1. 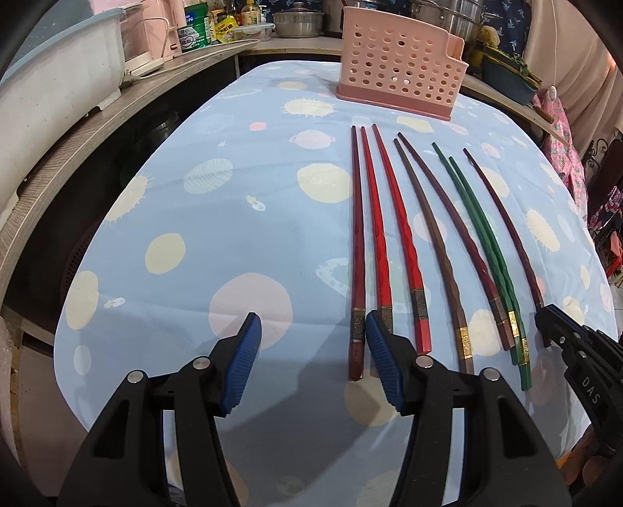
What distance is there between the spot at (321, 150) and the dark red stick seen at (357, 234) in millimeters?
99
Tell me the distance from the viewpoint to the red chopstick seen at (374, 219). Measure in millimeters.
167
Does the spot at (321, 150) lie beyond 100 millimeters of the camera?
Yes.
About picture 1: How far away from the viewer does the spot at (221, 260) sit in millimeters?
146
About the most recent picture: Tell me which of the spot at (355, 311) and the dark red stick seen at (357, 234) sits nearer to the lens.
spot at (355, 311)
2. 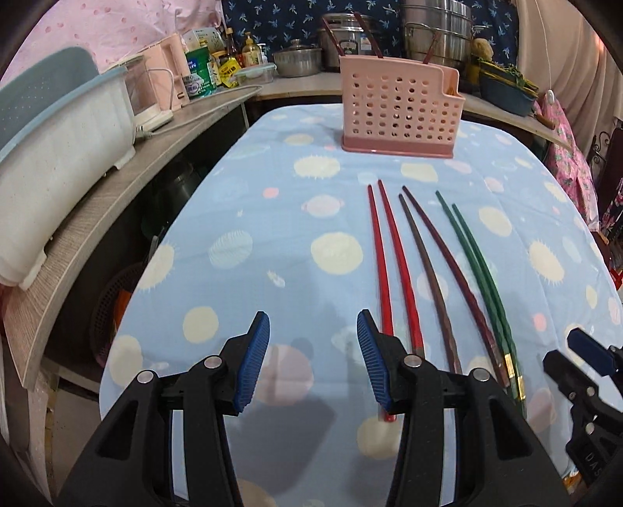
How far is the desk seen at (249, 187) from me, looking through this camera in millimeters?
286
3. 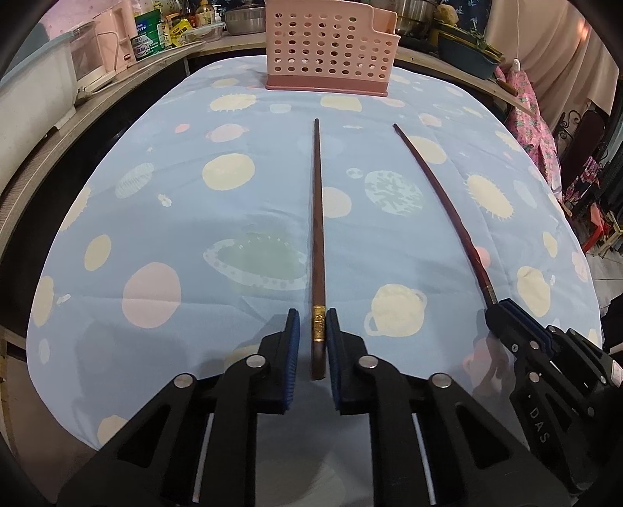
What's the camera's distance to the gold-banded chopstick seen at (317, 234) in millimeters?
156
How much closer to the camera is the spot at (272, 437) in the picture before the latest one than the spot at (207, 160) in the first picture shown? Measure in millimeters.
78
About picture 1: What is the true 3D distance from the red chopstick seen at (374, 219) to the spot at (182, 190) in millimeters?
159
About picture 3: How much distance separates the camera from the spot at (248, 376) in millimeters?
68
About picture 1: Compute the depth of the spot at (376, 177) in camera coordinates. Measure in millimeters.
193
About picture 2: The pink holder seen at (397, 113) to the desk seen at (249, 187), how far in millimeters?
225
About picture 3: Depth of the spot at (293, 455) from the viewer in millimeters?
89
